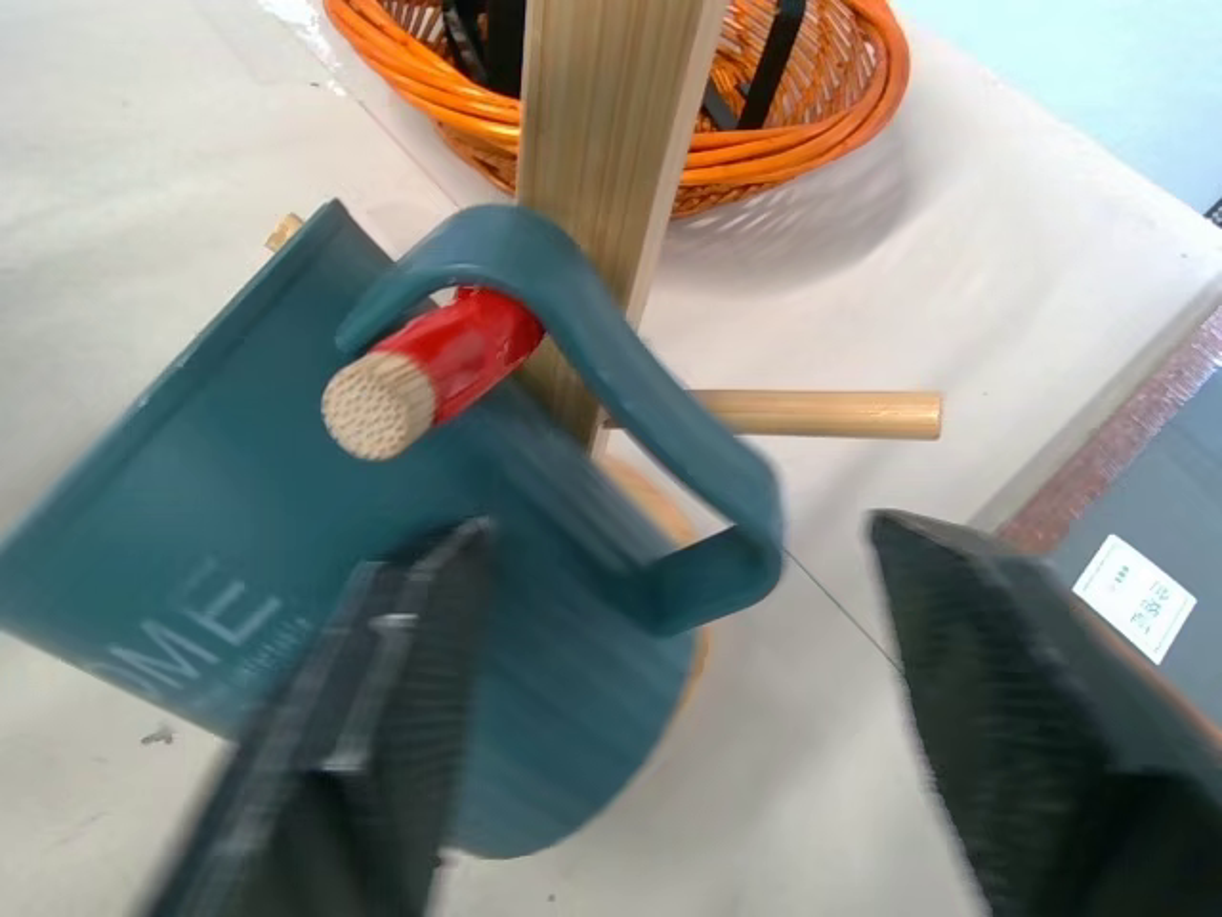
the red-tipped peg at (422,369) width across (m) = 0.011
